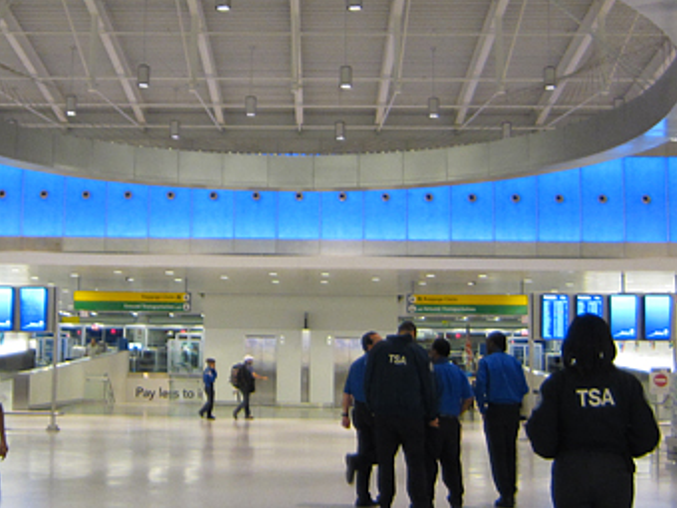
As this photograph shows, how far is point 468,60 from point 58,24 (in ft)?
29.9

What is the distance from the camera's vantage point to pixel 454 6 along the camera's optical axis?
64.7 ft

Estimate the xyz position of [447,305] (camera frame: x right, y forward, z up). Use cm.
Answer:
(363, 3505, -174)

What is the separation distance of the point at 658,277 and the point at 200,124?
558 inches

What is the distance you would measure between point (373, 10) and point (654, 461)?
968 centimetres

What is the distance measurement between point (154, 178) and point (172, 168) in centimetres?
40

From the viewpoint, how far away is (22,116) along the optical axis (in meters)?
27.4

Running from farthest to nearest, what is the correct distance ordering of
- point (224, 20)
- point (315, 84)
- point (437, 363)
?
point (315, 84) > point (224, 20) > point (437, 363)

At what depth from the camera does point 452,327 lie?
3863 centimetres

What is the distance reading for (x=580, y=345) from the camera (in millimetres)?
4654

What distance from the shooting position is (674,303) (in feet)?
93.7

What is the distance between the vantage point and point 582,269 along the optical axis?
2881 cm

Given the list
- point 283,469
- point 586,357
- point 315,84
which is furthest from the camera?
point 315,84

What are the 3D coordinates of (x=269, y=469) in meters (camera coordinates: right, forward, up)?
(-0.92, 13.44, -2.82)

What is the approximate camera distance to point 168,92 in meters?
26.1

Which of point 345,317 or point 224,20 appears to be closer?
point 224,20

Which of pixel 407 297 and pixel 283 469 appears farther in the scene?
pixel 407 297

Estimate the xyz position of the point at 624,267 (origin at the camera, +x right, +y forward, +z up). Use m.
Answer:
(7.82, 28.82, -0.37)

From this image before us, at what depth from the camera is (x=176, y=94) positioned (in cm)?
2626

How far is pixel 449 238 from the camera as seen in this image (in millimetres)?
29154

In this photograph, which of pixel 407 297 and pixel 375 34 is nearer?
pixel 375 34

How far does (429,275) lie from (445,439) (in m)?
20.2

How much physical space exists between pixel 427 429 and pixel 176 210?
20816mm
